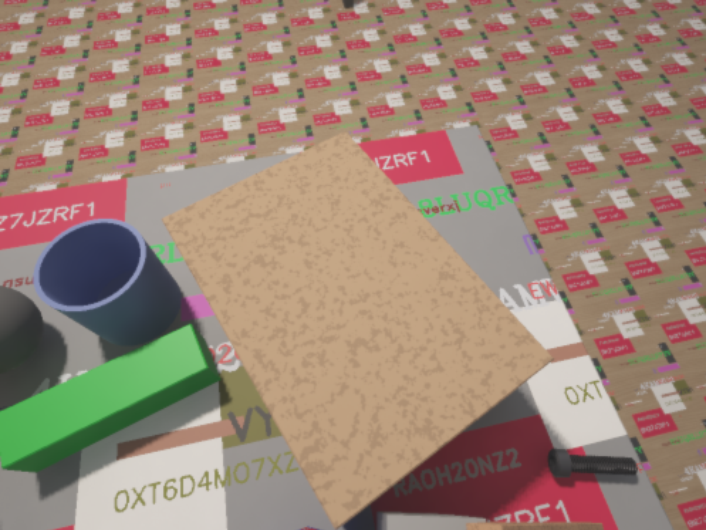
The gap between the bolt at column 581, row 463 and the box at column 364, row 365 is 0.038 meters.
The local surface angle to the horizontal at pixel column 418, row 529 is 0 deg.
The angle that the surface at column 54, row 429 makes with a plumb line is 90 deg.
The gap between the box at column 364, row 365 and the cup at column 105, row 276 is 0.015 meters.
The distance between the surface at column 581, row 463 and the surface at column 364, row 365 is 0.146 meters.
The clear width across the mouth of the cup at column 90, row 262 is 0.057 meters.
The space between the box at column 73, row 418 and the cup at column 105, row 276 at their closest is 0.016 meters.
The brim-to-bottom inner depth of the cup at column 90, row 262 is 0.056 meters.
